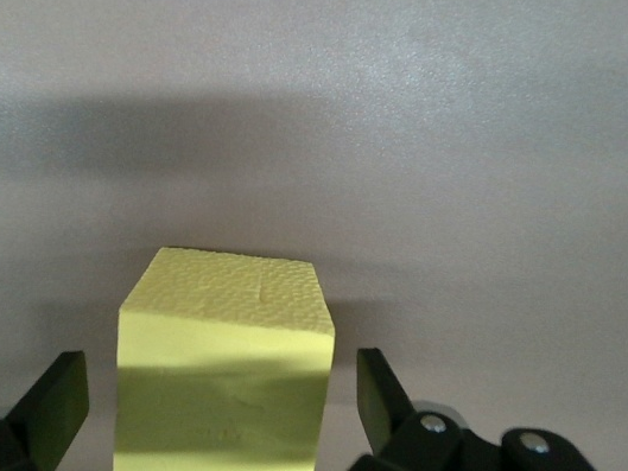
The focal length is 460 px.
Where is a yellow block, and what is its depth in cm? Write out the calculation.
Location: (228, 335)
Edges: (117, 358), (330, 365)
Apparent span = √((330 - 117)² + (365 - 358)²) = 213 px
Real span ≈ 5.7 cm
Depth = focal length · real span / apparent span = 460 · 5.7 / 213 = 12.3 cm
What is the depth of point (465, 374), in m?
0.185
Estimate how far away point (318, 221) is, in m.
0.175
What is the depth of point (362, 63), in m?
0.165
